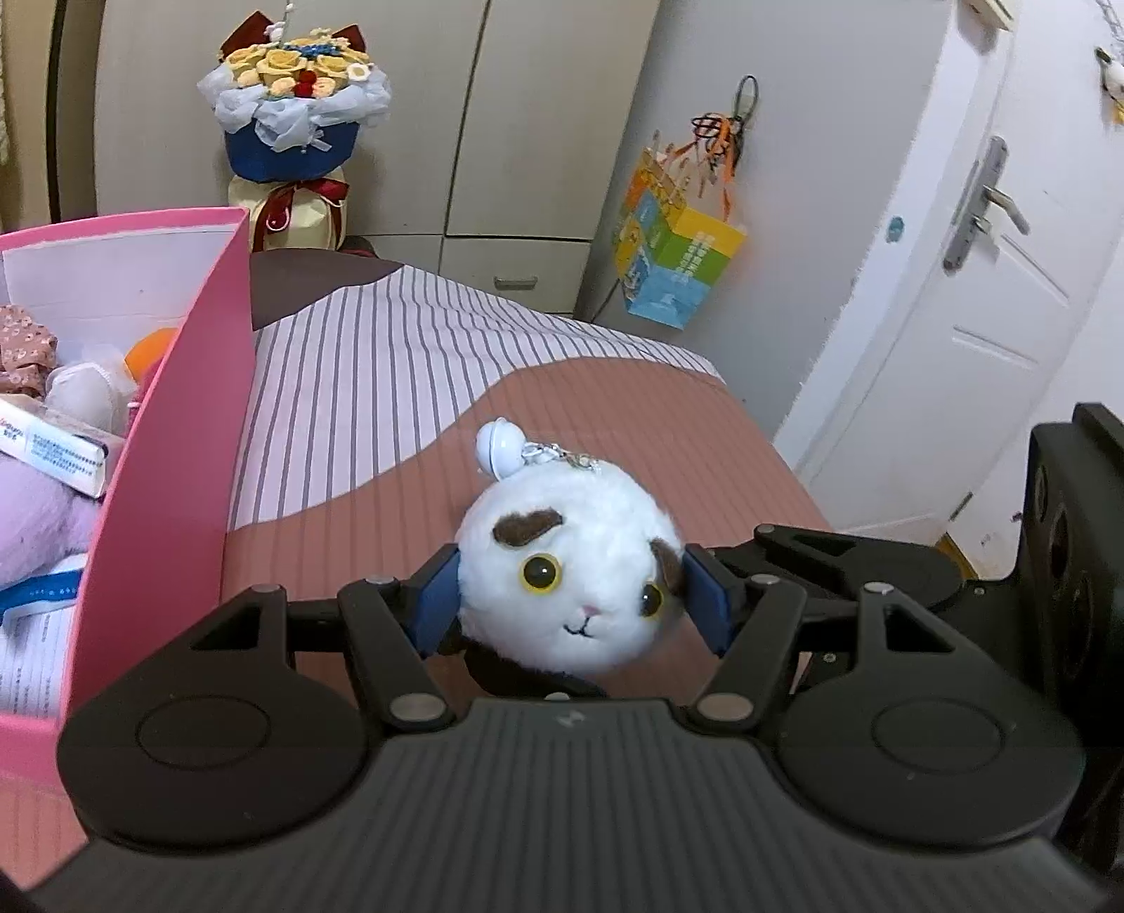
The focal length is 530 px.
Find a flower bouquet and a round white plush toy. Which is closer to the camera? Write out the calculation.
Flower bouquet: pixel (290, 102), depth ≈ 47.1 cm
Round white plush toy: pixel (571, 559), depth ≈ 13.5 cm
Depths: 13.5 < 47.1
Closer: round white plush toy
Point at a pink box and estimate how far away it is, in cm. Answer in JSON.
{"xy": [177, 537], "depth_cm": 13.4}
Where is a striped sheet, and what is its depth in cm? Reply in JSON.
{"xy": [360, 378], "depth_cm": 31.6}
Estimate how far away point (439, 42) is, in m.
0.70
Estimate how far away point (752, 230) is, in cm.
70.6
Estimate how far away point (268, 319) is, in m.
0.34
